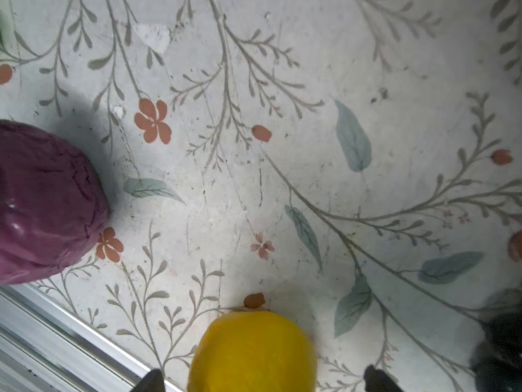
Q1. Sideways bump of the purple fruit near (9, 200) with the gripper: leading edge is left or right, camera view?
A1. left

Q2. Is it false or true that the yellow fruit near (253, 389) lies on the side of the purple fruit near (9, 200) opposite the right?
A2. false

